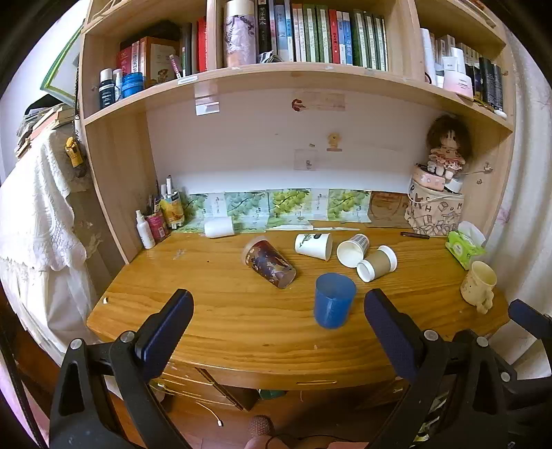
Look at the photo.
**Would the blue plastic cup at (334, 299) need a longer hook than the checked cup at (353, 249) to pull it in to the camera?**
no

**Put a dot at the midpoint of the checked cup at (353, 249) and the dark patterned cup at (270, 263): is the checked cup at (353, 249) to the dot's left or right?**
right

